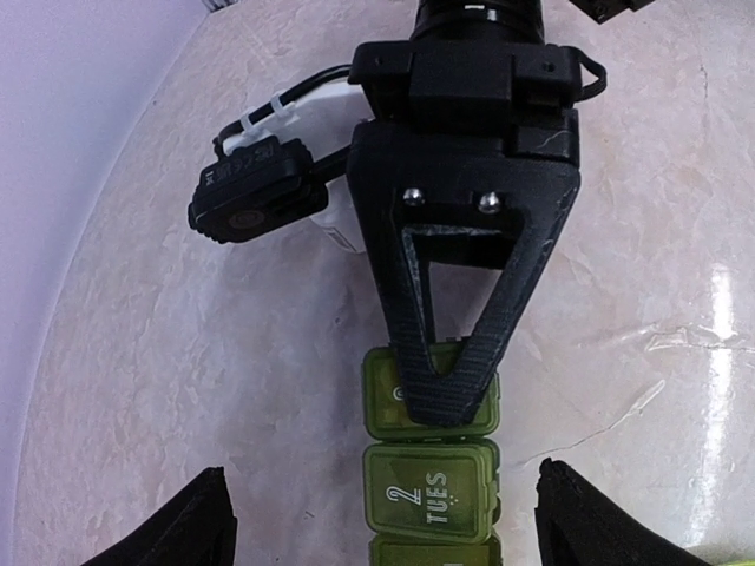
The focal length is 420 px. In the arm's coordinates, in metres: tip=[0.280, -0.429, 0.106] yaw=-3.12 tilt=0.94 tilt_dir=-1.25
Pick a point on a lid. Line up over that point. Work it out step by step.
Lid: pixel (428, 492)
Spot straight below the gripper: (412, 484)
Error right in the image ≈ 0.005 m
Error up in the image ≈ -0.002 m
Image right, in the arm's axes = (cos(yaw), sin(yaw)) = (cos(-3.12), sin(-3.12)) = (-1.000, -0.022)
Image up, in the arm's axes = (-sin(yaw), cos(yaw)) = (0.022, -1.000)
Move = error right × image right + error up × image up = 0.005 × (-1.000, -0.022) + (-0.002) × (0.022, -1.000) = (-0.005, 0.002) m
Goal = tip + move = (0.280, -0.429) + (-0.005, 0.002) = (0.275, -0.427) m
Length of the move = √((-0.005)² + 0.002²) = 0.005 m
Lined up to begin with (within 0.02 m)? 0.005 < 0.02, so yes
